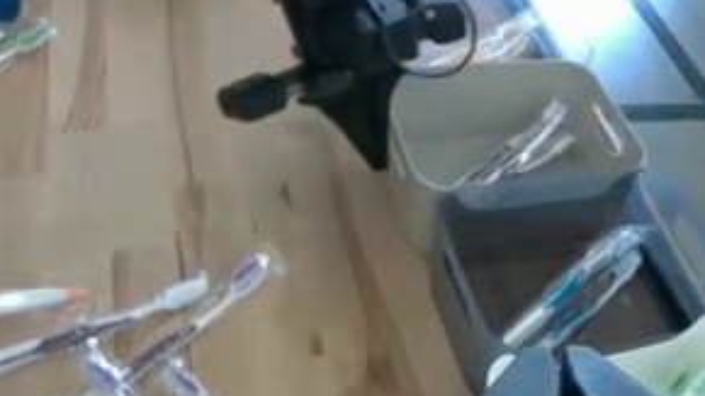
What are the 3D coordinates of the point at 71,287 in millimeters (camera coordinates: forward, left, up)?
(569, 185, -62)

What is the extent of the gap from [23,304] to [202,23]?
0.343m

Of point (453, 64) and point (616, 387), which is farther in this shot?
point (453, 64)

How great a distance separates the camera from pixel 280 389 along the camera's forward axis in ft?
1.718

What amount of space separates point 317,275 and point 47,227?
19.0cm

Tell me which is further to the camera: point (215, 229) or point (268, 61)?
point (268, 61)

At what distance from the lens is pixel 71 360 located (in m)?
0.527

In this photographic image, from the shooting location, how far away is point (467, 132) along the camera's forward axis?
688 millimetres

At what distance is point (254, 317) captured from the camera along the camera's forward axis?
56.2 cm

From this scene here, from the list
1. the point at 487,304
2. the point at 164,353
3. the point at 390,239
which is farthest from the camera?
the point at 390,239

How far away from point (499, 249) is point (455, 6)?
18.6 cm

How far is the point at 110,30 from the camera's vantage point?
77.1 centimetres

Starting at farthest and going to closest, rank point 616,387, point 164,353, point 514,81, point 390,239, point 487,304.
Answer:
1. point 514,81
2. point 390,239
3. point 487,304
4. point 164,353
5. point 616,387

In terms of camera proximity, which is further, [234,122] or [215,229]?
[234,122]

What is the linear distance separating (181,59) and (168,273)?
244mm

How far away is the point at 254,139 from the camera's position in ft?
2.251

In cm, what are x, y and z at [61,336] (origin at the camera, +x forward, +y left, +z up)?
(53.7, 18.1, -8.9)

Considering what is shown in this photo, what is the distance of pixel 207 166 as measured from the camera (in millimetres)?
661

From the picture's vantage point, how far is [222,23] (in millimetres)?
797

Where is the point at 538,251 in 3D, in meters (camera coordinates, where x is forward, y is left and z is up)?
(0.610, -0.147, -0.042)

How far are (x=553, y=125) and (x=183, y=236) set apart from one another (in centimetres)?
31.4

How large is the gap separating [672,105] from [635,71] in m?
0.168

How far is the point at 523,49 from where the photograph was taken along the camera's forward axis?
747 mm
